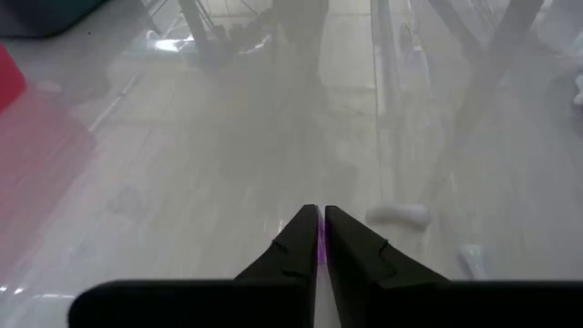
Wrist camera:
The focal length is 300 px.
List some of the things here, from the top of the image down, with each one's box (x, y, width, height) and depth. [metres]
- white plastic piece: [365, 204, 67, 25]; 0.126 m
- white plastic piece: [460, 244, 29, 36]; 0.115 m

